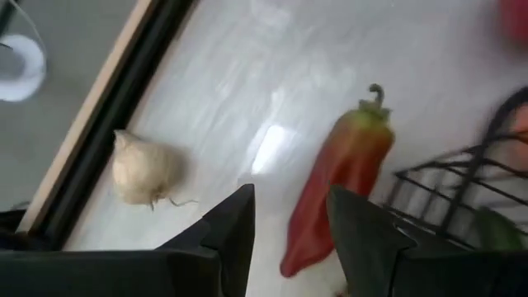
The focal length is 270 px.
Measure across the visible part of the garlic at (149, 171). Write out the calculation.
True span ~ 5.3 cm
Endpoints: (112, 164), (182, 178)
Span in pixels = sqrt((182 - 112)**2 + (178 - 164)**2) = 71 px
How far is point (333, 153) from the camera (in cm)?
17.1
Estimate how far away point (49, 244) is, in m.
0.208
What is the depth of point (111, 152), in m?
0.214
